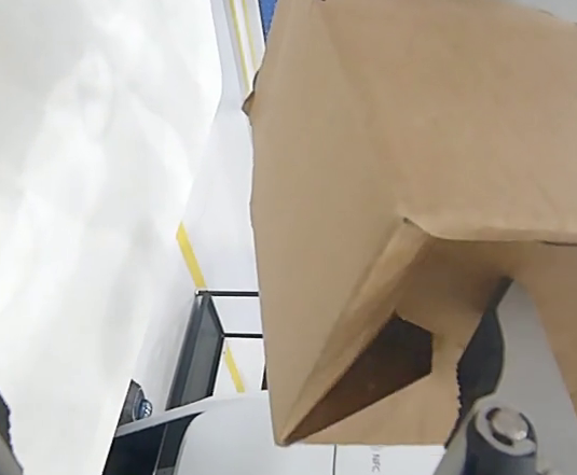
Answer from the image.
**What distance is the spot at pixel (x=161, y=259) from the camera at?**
501 millimetres.

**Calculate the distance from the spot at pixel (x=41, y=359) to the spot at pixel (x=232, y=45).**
3226 millimetres.

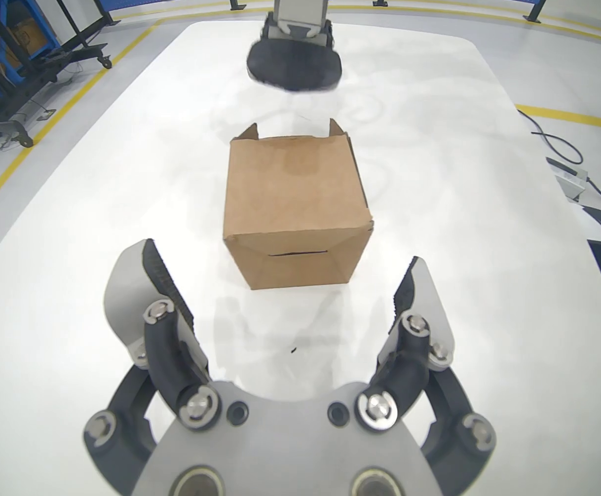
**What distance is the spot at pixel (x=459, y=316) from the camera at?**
182 millimetres.

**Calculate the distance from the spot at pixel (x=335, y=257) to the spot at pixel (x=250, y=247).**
54 millimetres.

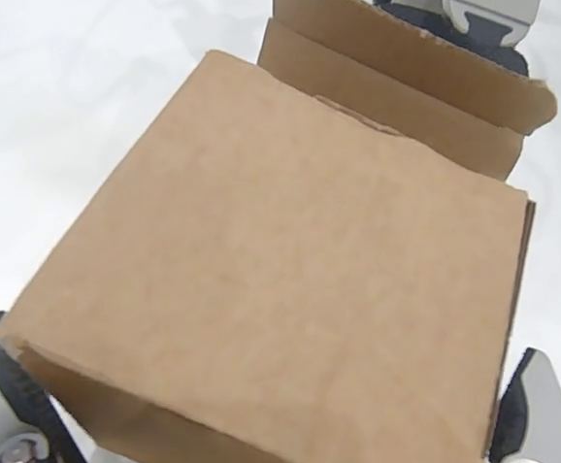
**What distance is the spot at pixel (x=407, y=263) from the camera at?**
95 millimetres.

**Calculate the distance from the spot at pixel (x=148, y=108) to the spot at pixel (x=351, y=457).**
191 millimetres.

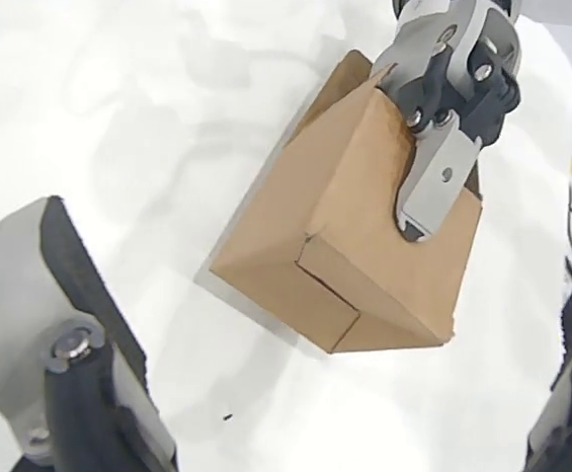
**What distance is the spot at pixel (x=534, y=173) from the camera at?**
488 millimetres.

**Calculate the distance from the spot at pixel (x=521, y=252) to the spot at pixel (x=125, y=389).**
425 millimetres.

